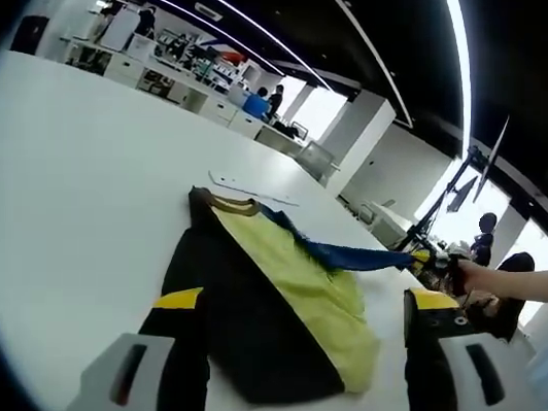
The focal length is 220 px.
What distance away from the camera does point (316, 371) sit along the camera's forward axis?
0.579 feet

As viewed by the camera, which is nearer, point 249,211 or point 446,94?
point 249,211

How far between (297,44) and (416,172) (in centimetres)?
406.4

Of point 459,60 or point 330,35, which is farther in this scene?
point 330,35

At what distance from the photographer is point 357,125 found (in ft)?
13.274

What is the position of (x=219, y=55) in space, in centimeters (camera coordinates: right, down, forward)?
(-152.7, -378.3, 446.3)

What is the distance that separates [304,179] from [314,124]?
16.015 ft

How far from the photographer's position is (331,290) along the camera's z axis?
1.024 ft

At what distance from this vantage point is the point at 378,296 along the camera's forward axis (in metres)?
0.434

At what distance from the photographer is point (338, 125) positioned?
171.40 inches

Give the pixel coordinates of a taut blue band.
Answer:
(345, 258)

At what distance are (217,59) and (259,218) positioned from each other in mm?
5693

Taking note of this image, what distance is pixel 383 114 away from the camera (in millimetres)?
3923

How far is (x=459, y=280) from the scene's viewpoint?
34.8 centimetres

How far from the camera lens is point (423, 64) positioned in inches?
80.97

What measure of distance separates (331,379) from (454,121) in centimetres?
434.9

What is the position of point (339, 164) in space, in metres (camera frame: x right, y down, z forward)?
(1.310, -0.835, 4.189)

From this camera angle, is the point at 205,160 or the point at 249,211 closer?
the point at 249,211
